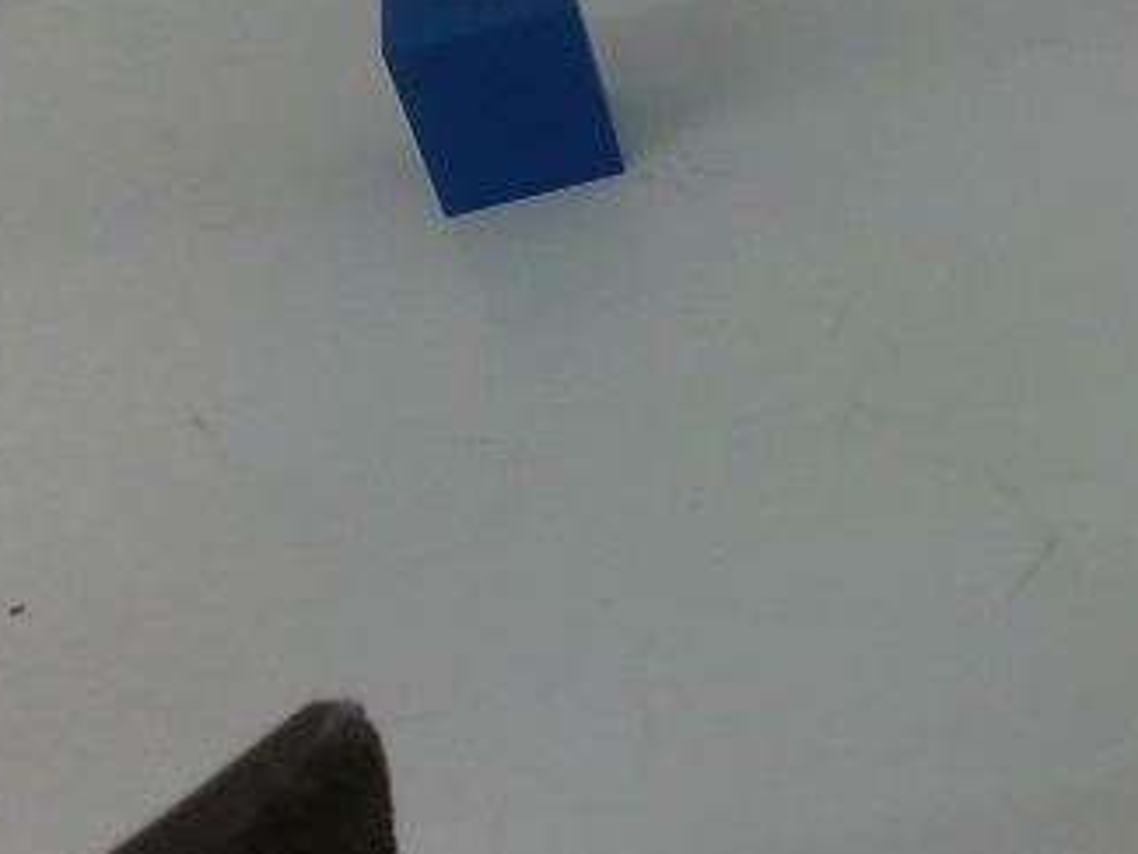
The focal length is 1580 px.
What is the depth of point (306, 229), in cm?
44.3
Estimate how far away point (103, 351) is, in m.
0.410
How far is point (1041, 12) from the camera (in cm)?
46.7
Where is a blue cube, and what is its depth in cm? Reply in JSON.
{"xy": [488, 50], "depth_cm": 40.7}
